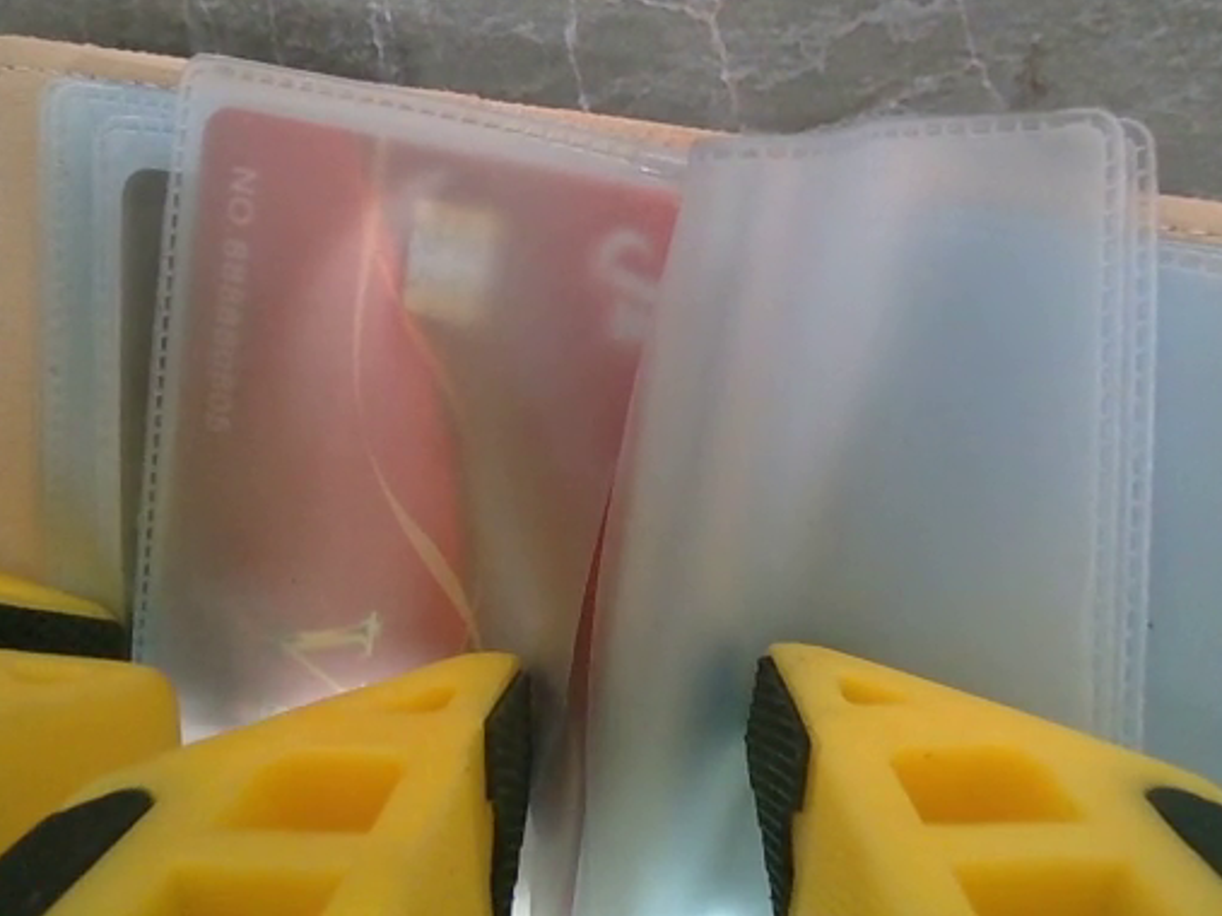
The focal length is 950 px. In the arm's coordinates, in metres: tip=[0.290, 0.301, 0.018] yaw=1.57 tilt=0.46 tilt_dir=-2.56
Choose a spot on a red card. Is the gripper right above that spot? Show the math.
Red card: pixel (382, 389)
Going straight down, the gripper lands at: (647, 686)
Gap right in the picture ≈ -0.026 m
Gap up in the picture ≈ 0.030 m
Picture right, in the arm's axes = (cos(yaw), sin(yaw)) = (cos(1.57), sin(1.57)) = (0.001, 1.000)
Picture up, in the arm's axes = (-sin(yaw), cos(yaw)) = (-1.000, 0.001)
Move = gap right · picture right + gap up · picture up = -0.026 · (0.001, 1.000) + 0.030 · (-1.000, 0.001) = (-0.030, -0.026) m
New position = tip + move = (0.290, 0.301) + (-0.030, -0.026) = (0.260, 0.275) m
Distance to move = √((-0.030)² + (-0.026)²) = 0.040 m
Lined up (within 0.02 m)? 0.040 ≥ 0.02, so no
